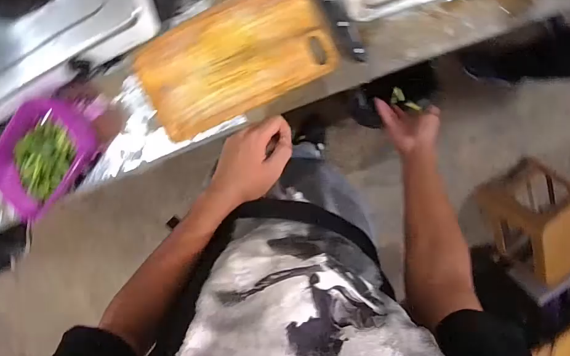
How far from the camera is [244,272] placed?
354mm

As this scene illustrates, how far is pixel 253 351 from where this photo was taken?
0.803 feet

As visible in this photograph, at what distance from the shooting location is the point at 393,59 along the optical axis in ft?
1.954

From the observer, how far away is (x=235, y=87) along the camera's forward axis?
1.963 feet

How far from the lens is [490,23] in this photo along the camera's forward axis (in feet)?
1.905

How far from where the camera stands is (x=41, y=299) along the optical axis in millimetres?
1783

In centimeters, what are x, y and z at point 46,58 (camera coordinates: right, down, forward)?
(-36.2, -18.5, 47.7)

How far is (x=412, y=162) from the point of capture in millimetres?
571

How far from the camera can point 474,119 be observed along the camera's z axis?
1.487 metres

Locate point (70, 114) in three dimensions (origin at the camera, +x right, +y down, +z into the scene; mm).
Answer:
(-390, -116, 608)

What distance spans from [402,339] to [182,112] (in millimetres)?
490

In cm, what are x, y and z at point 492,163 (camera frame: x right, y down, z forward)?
(97.2, -5.6, 157.5)

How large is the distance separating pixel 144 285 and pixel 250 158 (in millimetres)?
205

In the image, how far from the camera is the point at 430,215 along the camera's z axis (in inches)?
19.35
